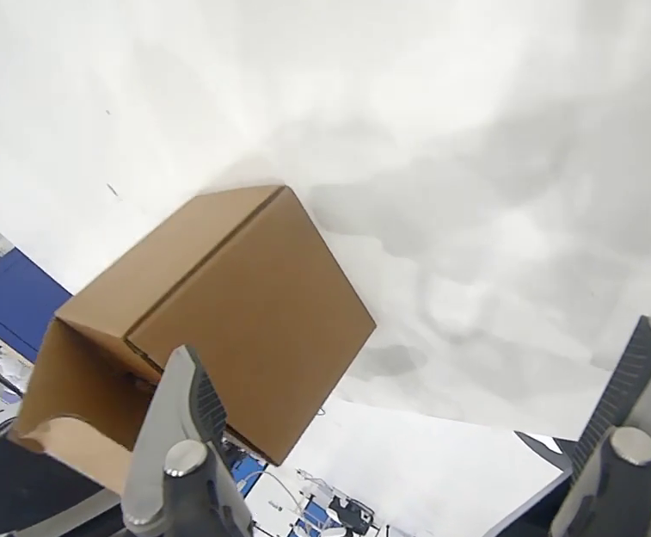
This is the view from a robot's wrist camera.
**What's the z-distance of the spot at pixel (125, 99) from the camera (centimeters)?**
19.4 centimeters.

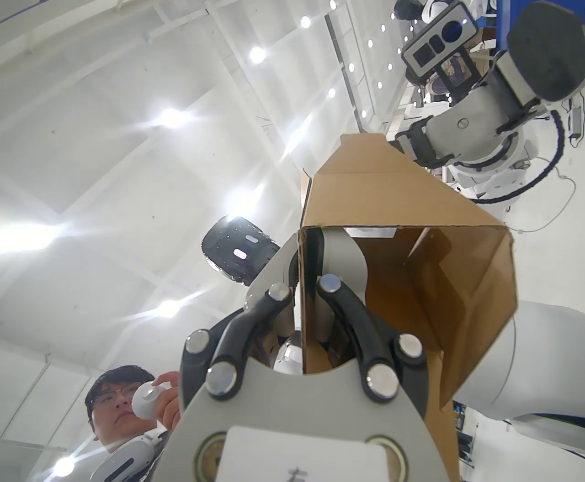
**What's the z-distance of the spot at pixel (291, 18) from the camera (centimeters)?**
390.5 centimeters.

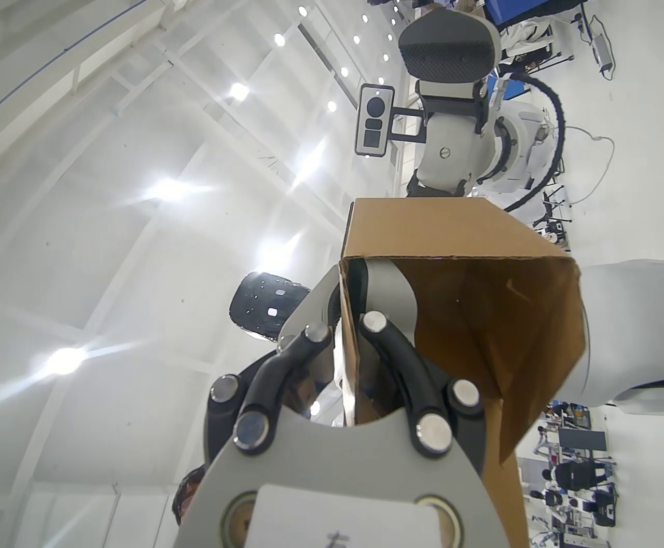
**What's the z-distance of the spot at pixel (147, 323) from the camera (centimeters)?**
323.7 centimeters.

